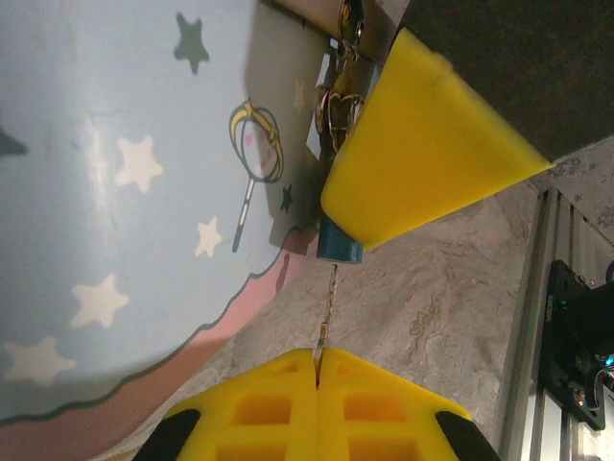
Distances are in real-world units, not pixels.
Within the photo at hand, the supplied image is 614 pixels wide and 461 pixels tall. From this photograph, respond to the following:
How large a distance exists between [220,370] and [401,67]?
17.6 centimetres

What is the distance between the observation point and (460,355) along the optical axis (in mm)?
295

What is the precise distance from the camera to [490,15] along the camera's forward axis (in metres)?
0.061

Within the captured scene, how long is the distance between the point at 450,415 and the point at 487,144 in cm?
4.7

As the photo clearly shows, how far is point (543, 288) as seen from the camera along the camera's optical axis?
0.421 meters

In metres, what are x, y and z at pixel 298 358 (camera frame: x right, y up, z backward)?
(-0.003, -0.028, -0.083)

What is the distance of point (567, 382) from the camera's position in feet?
1.089

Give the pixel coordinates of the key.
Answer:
[328,301]

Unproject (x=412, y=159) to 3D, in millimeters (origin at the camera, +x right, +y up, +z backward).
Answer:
(19, 13, -71)

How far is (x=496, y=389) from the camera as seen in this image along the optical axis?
0.972 feet

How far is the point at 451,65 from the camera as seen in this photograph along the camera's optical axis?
65mm

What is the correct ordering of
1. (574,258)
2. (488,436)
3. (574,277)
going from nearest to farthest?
(488,436), (574,277), (574,258)

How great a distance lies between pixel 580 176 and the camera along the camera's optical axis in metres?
0.601

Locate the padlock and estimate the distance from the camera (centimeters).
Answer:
[341,250], 8.5 centimeters

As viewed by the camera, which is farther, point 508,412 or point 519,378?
point 519,378

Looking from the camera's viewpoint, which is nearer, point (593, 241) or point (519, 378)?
point (519, 378)

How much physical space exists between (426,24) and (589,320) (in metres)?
0.405

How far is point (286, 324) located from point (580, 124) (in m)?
0.194

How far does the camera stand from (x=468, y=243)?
39.0cm
